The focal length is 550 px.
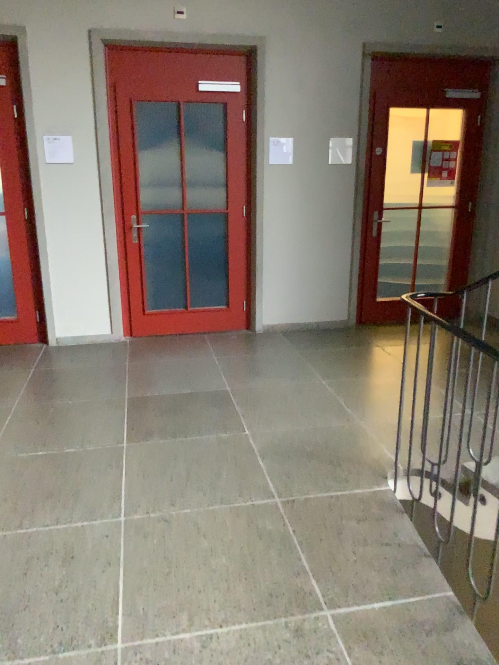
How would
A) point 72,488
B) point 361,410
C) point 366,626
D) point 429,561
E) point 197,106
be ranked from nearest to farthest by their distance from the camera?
point 366,626 → point 429,561 → point 72,488 → point 361,410 → point 197,106

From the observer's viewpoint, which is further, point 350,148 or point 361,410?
point 350,148

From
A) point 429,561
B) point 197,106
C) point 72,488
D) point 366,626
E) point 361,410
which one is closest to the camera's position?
point 366,626

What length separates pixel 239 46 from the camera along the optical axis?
4.46 metres

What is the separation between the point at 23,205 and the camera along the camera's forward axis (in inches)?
177

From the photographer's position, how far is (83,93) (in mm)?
4305

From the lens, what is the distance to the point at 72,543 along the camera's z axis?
2.18 m

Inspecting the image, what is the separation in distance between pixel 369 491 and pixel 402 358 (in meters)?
0.64

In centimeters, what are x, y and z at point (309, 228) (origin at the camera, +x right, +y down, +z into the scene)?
(55, -87, 494)

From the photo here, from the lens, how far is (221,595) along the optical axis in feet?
6.34

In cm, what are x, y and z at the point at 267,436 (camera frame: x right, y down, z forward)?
(11, 63, 310)

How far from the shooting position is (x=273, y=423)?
326 centimetres

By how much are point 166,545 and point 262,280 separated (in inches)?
121

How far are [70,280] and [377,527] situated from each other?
3349mm

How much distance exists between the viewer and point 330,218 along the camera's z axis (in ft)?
16.3

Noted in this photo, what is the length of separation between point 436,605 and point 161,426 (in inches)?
71.0

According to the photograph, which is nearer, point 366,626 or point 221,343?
point 366,626

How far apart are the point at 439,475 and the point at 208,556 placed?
3.61 ft

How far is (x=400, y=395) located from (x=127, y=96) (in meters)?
3.41

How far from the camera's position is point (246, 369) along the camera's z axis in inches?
163

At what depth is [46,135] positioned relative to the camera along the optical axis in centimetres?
431

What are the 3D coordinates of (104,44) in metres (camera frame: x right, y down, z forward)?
(-1.13, -2.19, 4.26)

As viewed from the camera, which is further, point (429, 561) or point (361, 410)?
point (361, 410)
